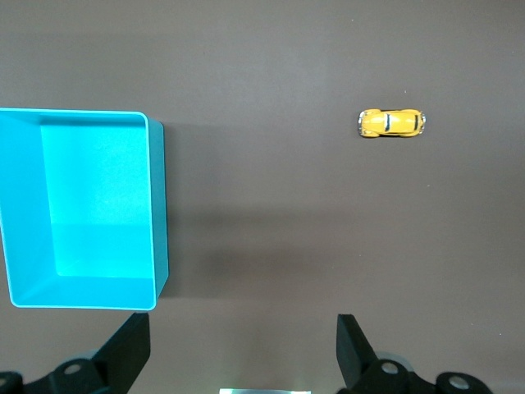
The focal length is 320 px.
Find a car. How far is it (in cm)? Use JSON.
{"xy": [392, 123], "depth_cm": 53.4}
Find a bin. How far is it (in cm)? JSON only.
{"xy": [157, 206], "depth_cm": 52.3}
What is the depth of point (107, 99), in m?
0.551
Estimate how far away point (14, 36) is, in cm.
53.2
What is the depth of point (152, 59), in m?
0.538
